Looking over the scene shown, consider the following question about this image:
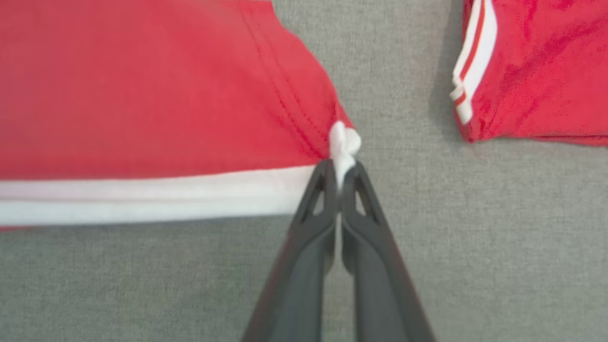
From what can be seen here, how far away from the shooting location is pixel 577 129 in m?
0.188

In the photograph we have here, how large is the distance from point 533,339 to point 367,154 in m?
0.142

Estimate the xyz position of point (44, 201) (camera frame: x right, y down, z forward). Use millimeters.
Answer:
(-131, 15, 189)

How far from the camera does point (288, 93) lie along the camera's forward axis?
0.635 ft

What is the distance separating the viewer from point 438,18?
214mm

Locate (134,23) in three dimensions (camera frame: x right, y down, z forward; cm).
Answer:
(-9.6, -8.4, 20.2)

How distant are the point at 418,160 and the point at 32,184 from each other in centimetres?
20.6

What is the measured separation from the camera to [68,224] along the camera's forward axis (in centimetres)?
19.3

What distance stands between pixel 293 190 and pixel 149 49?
0.115m

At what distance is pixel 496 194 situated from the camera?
0.652 feet

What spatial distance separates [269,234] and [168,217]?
52mm

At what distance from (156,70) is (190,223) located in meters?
0.087

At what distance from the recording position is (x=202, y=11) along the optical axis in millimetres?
202

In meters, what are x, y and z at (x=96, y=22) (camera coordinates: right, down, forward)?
(-0.117, -0.084, 0.202)

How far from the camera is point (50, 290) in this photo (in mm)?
193

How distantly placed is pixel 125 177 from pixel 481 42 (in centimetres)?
20.3

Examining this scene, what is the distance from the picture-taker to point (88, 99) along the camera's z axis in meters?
0.196

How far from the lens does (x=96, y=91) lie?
19.7cm
